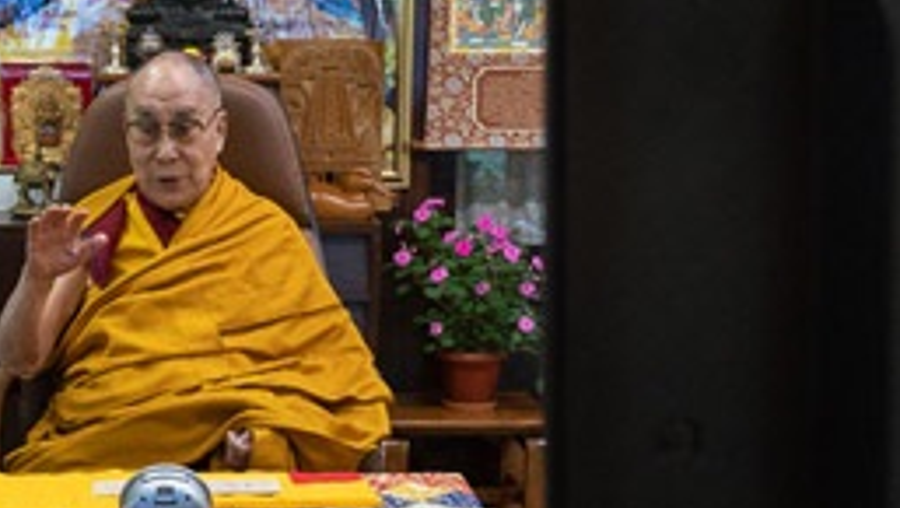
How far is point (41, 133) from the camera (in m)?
4.520
